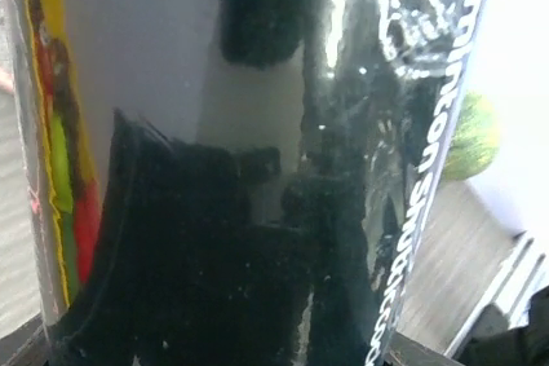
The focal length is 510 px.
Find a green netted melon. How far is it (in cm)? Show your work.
Location: (474, 145)
Edge pixels: (465, 179), (488, 99)
Size in pixels = √((488 - 465)² + (179 - 99)²) = 83 px
Actual size ≈ 10.1 cm
Depth = focal length · actual size / size in pixels = 510 · 10.1 / 83 = 62.1 cm
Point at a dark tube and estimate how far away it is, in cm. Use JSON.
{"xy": [239, 96], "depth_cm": 5.3}
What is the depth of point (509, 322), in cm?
64.8
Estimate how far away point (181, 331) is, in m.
0.067
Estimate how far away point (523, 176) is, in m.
0.760
